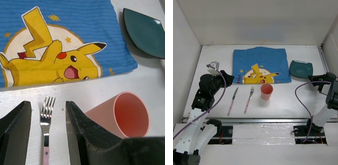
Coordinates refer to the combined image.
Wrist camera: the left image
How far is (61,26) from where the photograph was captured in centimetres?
50.2

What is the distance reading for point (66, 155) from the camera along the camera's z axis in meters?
0.401

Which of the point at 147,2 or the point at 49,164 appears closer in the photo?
the point at 49,164

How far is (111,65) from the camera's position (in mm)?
549

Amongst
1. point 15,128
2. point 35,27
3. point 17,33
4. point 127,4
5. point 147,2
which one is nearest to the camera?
point 15,128

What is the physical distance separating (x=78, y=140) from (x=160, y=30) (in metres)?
0.735

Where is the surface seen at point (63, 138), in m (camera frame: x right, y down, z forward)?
(-0.040, 0.116, 0.410)

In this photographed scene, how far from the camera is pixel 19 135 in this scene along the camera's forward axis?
4.03 inches

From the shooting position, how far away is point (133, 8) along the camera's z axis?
728mm

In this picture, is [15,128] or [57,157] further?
[57,157]

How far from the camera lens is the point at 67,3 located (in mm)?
533

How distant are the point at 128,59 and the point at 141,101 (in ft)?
0.783

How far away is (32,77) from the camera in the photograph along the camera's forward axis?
1.287 feet

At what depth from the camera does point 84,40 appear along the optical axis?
0.532 meters

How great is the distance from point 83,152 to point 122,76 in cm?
52.5

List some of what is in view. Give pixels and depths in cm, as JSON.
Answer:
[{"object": "plate", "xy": [147, 34], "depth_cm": 68.6}, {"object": "fork", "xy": [45, 130], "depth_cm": 39.0}]

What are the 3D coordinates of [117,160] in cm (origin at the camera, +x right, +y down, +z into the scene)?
(0.7, 1.6, 4.1)

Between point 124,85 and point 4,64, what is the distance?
1.093 ft
